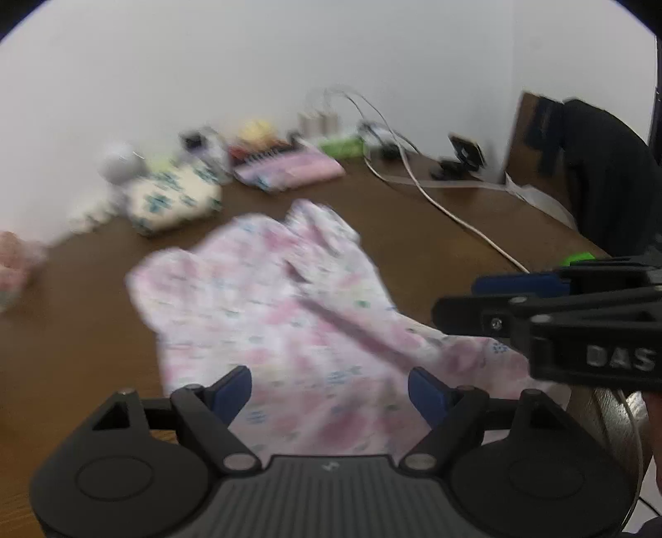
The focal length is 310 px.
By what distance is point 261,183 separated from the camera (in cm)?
42.4

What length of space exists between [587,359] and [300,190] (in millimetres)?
435

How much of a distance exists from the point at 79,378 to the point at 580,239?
624mm

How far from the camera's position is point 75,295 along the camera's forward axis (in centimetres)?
29.9

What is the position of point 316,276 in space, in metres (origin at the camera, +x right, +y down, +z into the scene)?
(-0.013, -0.021, 0.258)

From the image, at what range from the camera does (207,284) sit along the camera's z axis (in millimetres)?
261

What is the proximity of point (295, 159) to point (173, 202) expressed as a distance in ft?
0.72

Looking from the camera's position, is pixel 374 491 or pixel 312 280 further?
pixel 312 280

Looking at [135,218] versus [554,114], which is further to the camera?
[554,114]

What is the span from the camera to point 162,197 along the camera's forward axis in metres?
0.34

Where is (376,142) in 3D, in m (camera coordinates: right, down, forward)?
(0.089, -0.316, 0.550)

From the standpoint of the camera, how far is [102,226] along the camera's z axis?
0.44 m

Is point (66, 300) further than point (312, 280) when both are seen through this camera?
Yes

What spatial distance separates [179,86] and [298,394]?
1.904 feet

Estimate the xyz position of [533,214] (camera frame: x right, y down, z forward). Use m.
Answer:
(0.299, -0.130, 0.373)

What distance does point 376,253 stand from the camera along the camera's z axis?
0.31 m

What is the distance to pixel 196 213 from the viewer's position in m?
0.37

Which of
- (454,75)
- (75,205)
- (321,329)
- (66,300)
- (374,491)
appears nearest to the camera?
(374,491)

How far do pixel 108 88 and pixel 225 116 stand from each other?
256mm

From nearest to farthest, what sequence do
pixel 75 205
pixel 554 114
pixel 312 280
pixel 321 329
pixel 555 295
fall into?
pixel 555 295
pixel 321 329
pixel 312 280
pixel 75 205
pixel 554 114

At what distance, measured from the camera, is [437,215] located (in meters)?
0.37

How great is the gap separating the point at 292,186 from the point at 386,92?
43.7 centimetres

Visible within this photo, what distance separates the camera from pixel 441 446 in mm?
66
